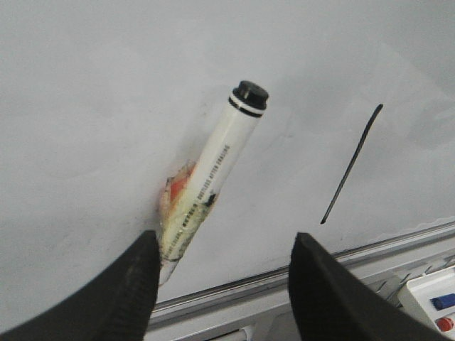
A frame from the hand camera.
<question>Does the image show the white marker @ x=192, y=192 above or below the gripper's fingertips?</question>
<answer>above</answer>
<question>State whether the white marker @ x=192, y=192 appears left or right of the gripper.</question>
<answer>left</answer>
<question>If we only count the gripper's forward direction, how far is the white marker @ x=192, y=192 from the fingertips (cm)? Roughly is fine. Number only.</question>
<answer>4</answer>
